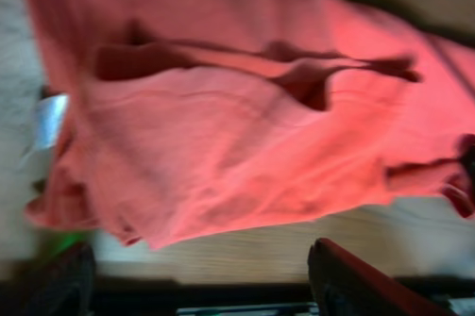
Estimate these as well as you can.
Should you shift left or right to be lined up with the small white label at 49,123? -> Left.
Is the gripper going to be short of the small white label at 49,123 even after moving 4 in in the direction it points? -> No.
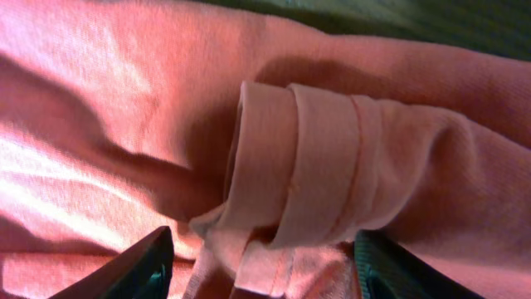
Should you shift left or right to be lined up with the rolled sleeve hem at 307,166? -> Right.
